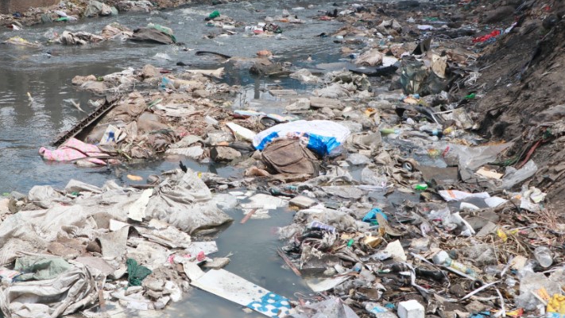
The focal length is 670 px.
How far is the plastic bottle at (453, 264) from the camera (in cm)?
342.4
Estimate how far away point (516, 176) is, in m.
4.543
